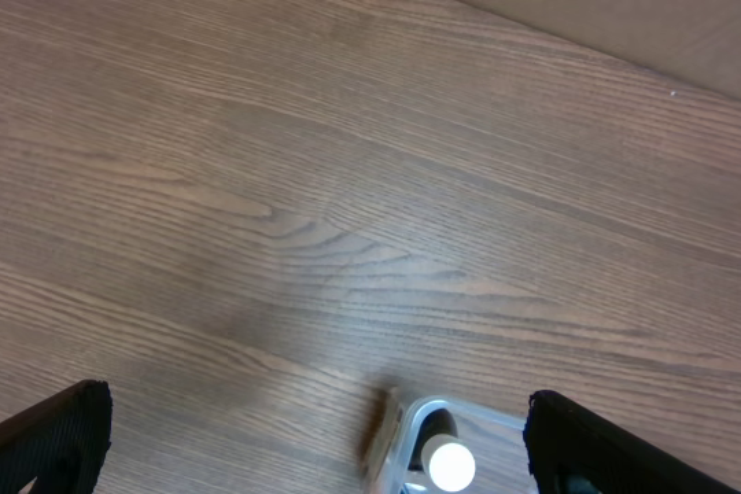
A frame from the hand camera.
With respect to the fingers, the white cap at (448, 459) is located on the right.
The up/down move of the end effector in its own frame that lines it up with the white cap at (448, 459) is 0.169 m down.
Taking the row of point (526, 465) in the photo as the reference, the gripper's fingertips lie above it.
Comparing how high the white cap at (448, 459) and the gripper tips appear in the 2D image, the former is lower.
